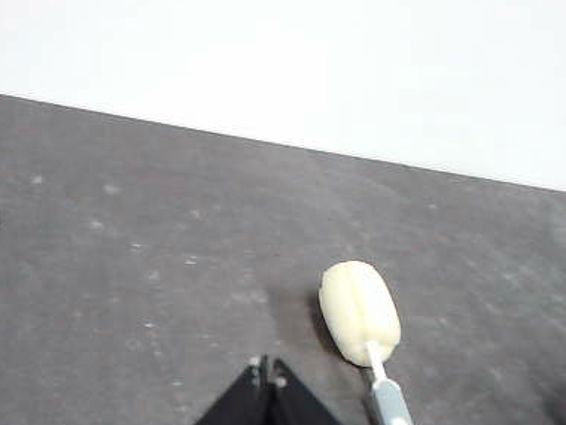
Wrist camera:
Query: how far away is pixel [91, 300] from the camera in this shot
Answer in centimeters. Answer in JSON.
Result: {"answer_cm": 47.4}
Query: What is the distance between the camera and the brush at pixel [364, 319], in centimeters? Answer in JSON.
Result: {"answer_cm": 47.8}
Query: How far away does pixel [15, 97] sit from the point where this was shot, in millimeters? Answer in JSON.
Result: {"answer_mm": 765}
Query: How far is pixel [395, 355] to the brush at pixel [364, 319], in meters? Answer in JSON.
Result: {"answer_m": 0.065}
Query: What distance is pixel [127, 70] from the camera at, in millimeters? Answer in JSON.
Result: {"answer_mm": 784}
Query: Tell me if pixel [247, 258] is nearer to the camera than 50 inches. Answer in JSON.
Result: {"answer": true}
